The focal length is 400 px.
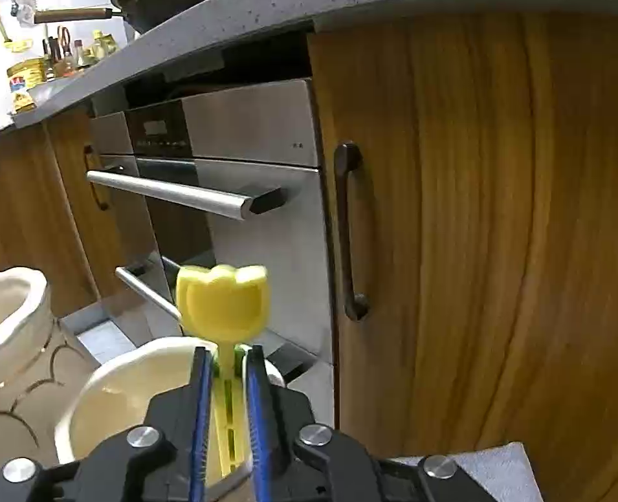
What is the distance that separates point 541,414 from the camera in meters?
0.246

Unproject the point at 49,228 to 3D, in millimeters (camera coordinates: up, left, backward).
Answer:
(77, 802, -1053)

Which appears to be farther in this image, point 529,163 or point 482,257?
point 482,257

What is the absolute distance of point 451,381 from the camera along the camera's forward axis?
306 mm

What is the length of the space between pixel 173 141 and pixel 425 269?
1.155 ft

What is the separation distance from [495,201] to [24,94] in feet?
5.104

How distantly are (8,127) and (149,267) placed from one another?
2.229 feet

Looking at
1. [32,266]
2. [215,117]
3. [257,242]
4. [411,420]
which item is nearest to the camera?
[411,420]

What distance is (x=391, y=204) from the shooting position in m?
0.290

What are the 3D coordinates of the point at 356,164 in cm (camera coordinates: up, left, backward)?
(6.4, -3.7, -29.3)

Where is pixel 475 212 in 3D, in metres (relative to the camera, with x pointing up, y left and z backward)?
(0.025, -0.109, -0.243)

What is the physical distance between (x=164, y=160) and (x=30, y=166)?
2.574 ft

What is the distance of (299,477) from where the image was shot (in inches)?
2.79

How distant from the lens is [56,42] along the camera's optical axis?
1.174 m

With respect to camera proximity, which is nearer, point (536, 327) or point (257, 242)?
point (536, 327)

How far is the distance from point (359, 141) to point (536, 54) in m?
0.148

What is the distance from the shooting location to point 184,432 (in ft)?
0.258

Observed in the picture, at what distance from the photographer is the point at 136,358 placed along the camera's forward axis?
13.9 centimetres

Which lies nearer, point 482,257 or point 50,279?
point 482,257

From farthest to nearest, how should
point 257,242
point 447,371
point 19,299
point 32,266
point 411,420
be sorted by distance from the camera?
point 32,266, point 257,242, point 411,420, point 447,371, point 19,299

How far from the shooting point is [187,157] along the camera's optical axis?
0.466 m

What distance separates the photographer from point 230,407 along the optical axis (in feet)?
0.364

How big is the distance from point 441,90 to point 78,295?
130.7 cm
